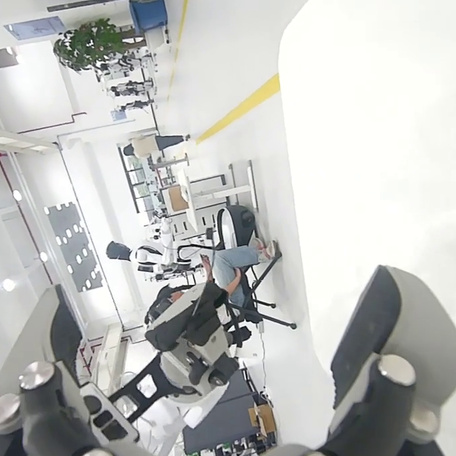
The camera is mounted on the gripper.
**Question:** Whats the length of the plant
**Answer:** 1.05 m

